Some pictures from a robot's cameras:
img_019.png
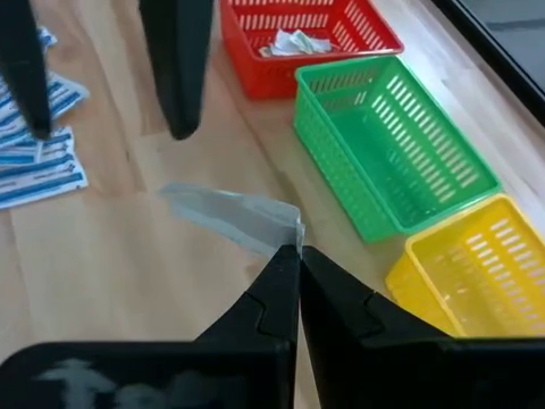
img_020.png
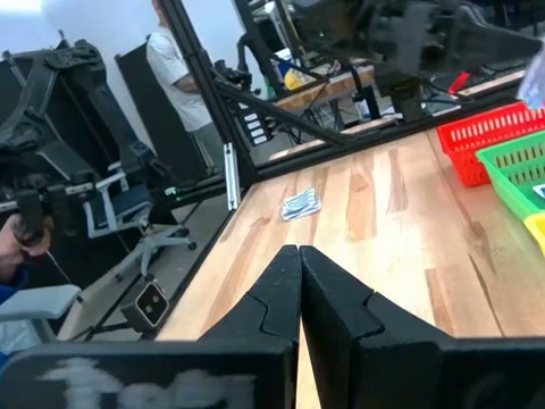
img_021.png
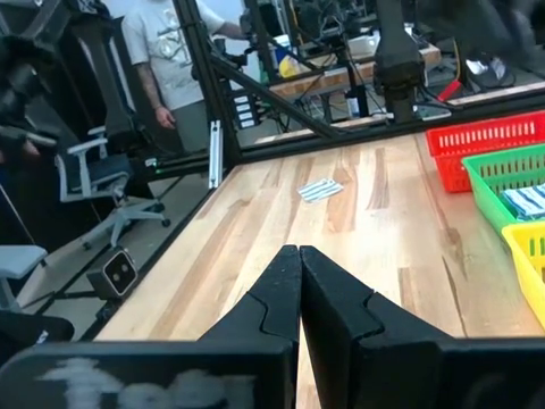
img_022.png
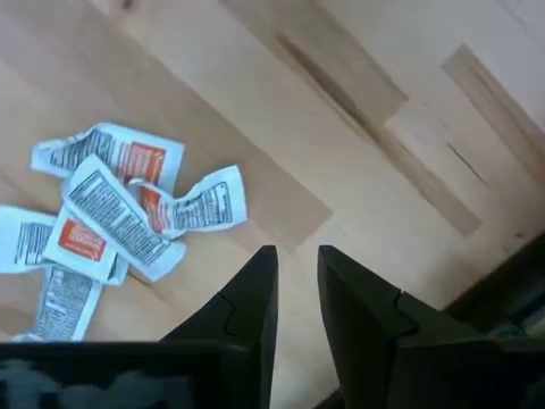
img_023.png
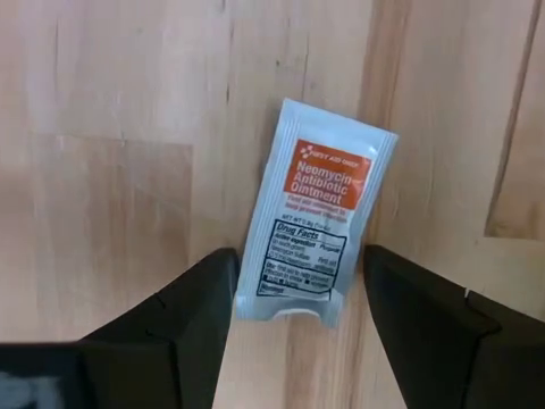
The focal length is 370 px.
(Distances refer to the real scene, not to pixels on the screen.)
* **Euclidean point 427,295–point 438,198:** 0.03 m
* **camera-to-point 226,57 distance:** 0.08 m
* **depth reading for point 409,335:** 0.08 m
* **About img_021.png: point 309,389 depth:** 0.27 m
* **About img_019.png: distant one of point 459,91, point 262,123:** Point 459,91
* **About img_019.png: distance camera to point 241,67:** 0.33 m
